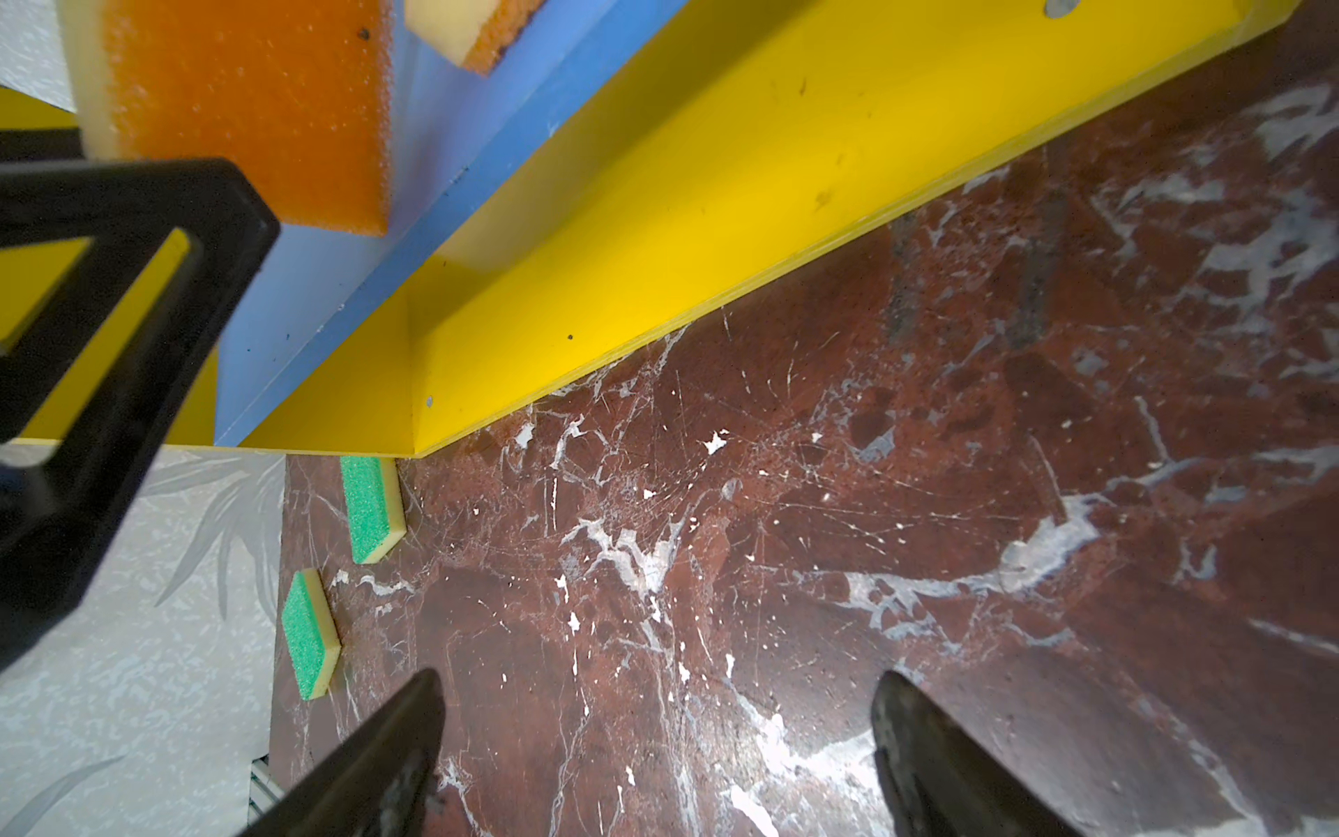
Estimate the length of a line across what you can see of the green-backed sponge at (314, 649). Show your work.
True size ≈ 12.8 cm
Opposite edges: (295, 574), (326, 692)
Apparent size = √((326 - 295)² + (692 - 574)²) = 122 px
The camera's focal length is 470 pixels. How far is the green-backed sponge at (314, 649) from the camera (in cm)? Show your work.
Depth = focal length × true size / apparent size = 470 × 12.8 / 122 = 49.3 cm
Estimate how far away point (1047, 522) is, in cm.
15.9
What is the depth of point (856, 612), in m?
0.194
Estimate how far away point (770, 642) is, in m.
0.215
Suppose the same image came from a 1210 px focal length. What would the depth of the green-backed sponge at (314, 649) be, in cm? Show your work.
Depth = focal length × true size / apparent size = 1210 × 12.8 / 122 = 127.0 cm
